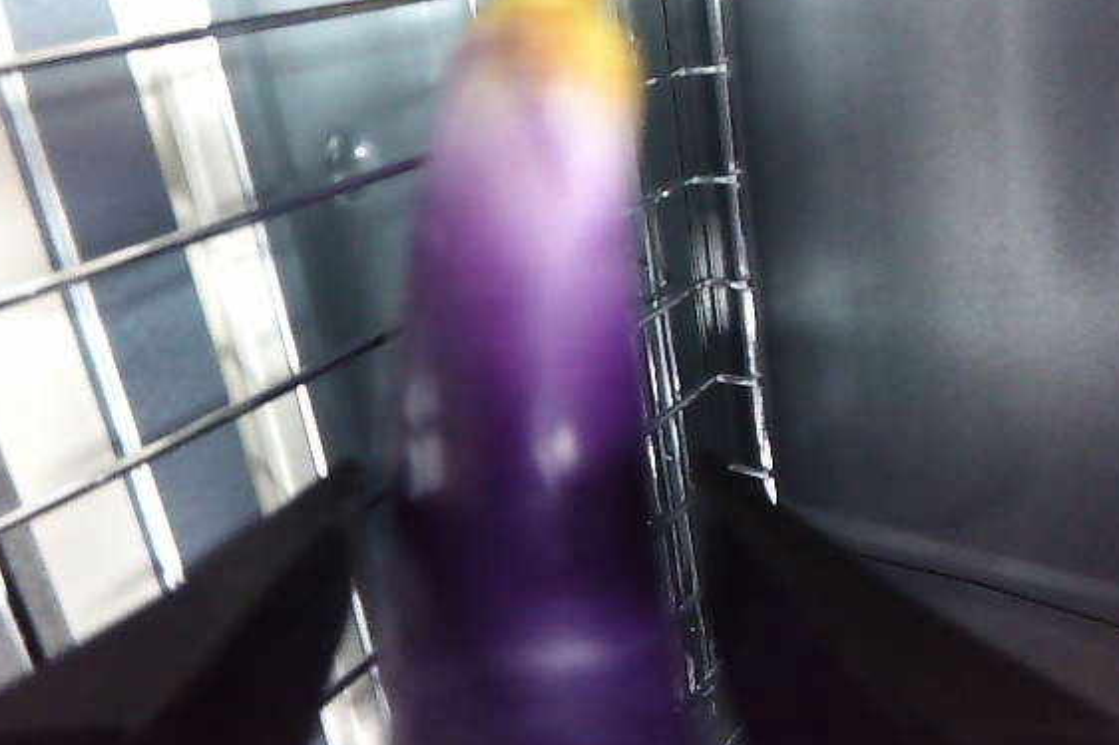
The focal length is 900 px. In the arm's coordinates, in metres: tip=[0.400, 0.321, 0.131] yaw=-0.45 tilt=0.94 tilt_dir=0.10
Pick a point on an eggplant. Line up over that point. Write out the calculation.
Eggplant: at (530, 640)
Where the gripper would land: (532, 485)
Gap right in the image: about -0.010 m
Gap up in the image: about -0.016 m
Image right, in the arm's axes = (cos(yaw), sin(yaw)) = (cos(-0.45), sin(-0.45)) = (0.900, -0.435)
Image up, in the arm's axes = (-sin(yaw), cos(yaw)) = (0.435, 0.900)
Move = gap right * image right + gap up * image up = -0.010 * (0.900, -0.435) + (-0.016) * (0.435, 0.900) = (-0.016, -0.010) m
Goal = tip + move = (0.400, 0.321) + (-0.016, -0.010) = (0.384, 0.311) m
Length of the move = sqrt((-0.016)^2 + (-0.010)^2) = 0.019 m
Lined up before moving (within 0.02 m)? 0.019 < 0.02, so yes
